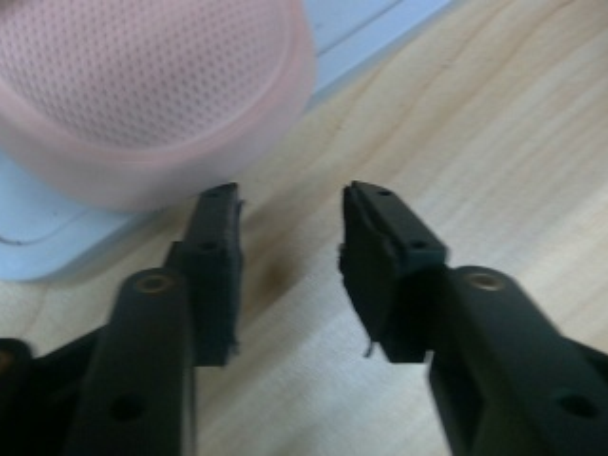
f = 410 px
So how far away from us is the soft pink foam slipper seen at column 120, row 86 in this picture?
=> Roughly 84 mm from the viewpoint.
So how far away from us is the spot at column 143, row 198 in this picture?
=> Roughly 91 mm from the viewpoint.
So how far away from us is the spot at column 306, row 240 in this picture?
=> Roughly 132 mm from the viewpoint.
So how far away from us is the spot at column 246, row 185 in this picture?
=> Roughly 130 mm from the viewpoint.
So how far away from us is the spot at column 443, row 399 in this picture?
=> Roughly 76 mm from the viewpoint.
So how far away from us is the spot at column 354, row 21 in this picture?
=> Roughly 141 mm from the viewpoint.
